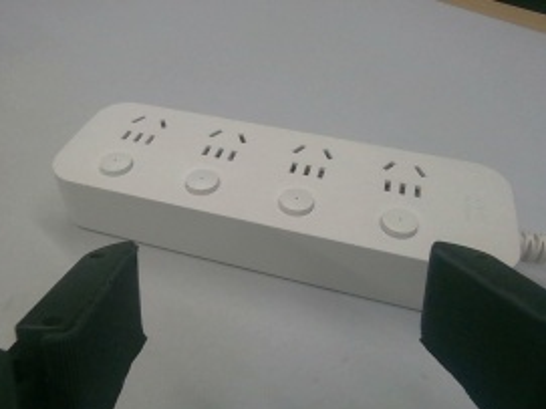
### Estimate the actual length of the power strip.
195 millimeters.

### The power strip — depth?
181 millimeters.

